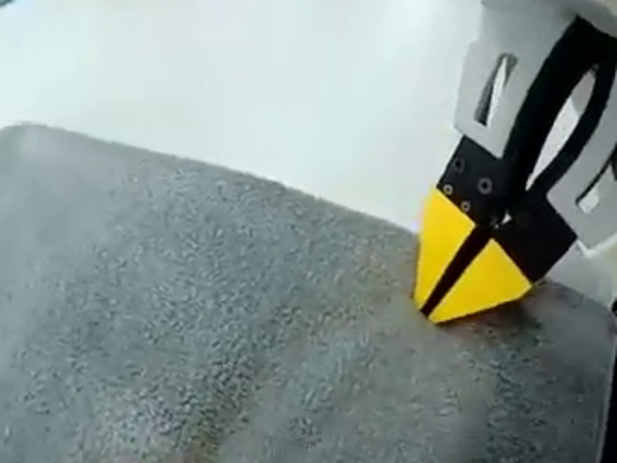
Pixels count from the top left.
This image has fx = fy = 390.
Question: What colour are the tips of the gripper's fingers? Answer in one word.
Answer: Yellow

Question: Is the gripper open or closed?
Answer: Closed, or nearly so

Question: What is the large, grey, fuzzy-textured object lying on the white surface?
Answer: It looks like a grey towel.

Question: How far is point (x=157, y=253) from where the picture was taken? No need to be exact.
Answer: About 0.15 meters.

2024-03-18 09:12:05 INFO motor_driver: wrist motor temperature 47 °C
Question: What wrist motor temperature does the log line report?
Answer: 47 °C

Question: am i right that the white table at (x=249, y=39) is further from camera than the grey towel at (x=192, y=320)
Return a boolean.
Answer: True

